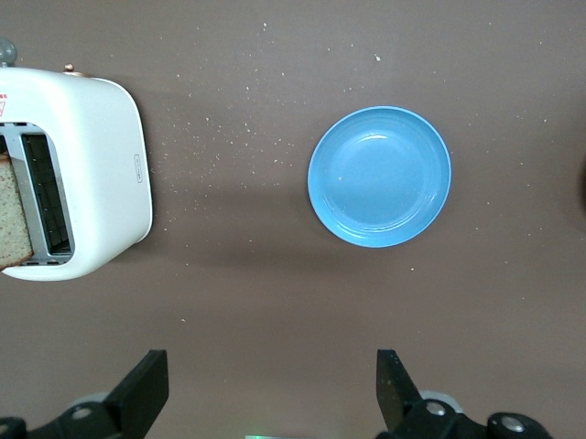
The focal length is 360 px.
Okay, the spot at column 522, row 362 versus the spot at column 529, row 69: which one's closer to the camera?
The spot at column 529, row 69 is closer to the camera.
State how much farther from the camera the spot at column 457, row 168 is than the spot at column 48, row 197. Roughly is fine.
That's about 0.13m.
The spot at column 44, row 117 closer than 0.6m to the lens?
Yes.
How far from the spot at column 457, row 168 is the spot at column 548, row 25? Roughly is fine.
I'd say 0.21m.
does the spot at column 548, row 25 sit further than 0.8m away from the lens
No.
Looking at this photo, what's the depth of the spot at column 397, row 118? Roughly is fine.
The depth is 0.48m.
